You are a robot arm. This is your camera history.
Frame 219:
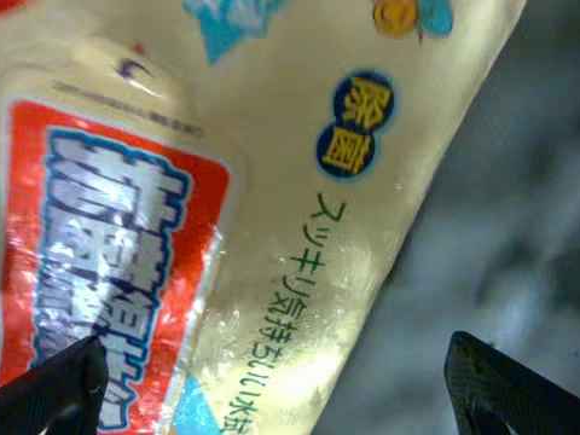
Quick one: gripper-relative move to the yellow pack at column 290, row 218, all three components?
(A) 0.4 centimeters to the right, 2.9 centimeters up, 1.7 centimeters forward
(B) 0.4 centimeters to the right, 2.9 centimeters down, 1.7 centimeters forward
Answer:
(A)
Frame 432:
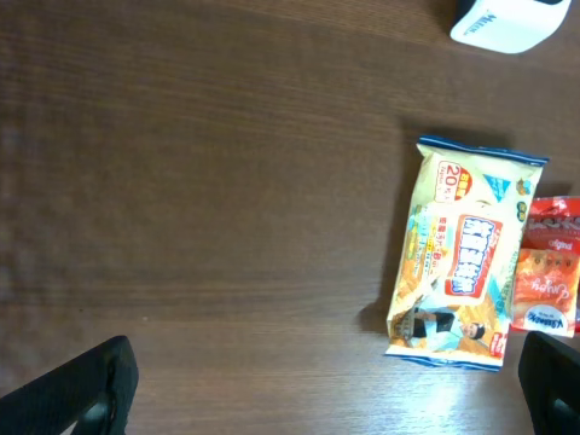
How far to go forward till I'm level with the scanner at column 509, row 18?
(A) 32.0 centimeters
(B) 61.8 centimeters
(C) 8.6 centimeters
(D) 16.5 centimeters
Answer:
(A)
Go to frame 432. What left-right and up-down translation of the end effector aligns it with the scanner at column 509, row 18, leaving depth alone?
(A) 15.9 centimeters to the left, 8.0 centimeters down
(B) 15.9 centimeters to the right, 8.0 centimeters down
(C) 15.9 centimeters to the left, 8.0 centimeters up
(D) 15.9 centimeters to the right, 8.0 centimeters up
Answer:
(D)
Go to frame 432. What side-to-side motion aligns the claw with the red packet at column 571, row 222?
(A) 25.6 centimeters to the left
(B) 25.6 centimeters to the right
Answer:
(B)
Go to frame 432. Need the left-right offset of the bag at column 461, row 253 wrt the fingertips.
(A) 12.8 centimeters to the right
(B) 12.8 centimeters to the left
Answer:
(A)
